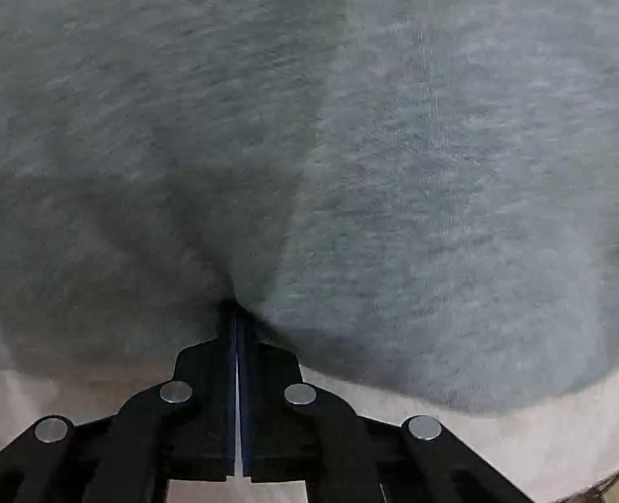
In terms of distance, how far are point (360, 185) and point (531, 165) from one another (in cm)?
5.1

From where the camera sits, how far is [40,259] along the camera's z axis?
103 mm

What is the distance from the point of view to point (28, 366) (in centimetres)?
12.1

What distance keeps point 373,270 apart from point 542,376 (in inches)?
3.37

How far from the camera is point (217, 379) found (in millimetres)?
90

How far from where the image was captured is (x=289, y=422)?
80mm

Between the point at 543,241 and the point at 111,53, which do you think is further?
the point at 543,241

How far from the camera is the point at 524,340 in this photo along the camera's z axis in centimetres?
11.8

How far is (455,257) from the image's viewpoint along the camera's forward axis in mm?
106

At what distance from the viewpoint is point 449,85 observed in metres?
0.089

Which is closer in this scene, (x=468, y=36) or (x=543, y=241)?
(x=468, y=36)

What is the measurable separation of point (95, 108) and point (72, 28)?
0.94 inches

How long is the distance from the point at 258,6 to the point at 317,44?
0.017 meters

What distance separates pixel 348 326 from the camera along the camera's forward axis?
4.45 inches

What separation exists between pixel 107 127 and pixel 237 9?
0.148 ft

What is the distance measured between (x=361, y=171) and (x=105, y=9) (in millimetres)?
78

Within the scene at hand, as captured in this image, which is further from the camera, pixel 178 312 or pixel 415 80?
pixel 178 312

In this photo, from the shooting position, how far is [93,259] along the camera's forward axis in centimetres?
10.3

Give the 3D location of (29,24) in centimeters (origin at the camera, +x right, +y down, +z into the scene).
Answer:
(-7.5, -6.2, 7.5)

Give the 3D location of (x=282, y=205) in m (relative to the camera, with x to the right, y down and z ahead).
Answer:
(-0.007, -0.011, 0.099)

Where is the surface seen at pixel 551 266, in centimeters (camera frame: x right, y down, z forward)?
(7.7, 0.6, 10.8)
